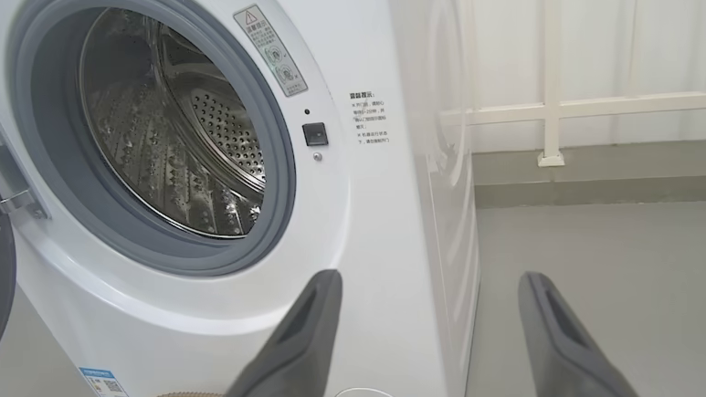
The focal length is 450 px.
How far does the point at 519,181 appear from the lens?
108.1 cm

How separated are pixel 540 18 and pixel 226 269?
914 millimetres

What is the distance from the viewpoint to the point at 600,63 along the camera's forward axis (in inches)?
40.68

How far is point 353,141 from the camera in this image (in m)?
0.396

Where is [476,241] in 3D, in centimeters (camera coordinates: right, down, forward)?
(23.1, 8.3, 82.6)

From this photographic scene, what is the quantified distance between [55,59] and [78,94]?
64 millimetres

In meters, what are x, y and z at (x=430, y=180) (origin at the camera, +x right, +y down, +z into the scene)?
(0.076, -0.017, 0.441)

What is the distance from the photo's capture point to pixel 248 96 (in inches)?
16.57

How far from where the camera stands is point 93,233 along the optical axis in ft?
1.881

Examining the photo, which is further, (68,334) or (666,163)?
(666,163)

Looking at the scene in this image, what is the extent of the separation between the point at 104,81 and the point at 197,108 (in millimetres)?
178

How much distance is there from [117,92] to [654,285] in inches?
36.37

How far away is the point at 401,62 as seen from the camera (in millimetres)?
360

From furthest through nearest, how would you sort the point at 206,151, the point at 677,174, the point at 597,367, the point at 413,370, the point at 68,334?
the point at 677,174
the point at 206,151
the point at 68,334
the point at 413,370
the point at 597,367

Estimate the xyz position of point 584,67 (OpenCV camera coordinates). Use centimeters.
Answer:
(56.7, -32.6, 105.0)

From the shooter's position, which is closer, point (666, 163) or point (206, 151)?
point (206, 151)

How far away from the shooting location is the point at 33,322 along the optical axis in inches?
43.35

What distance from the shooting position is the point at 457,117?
0.613 meters

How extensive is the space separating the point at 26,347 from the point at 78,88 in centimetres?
73.4

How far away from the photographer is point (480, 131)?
4.008 ft

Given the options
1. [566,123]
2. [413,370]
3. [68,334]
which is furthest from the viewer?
[566,123]

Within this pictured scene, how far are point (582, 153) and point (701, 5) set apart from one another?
428mm
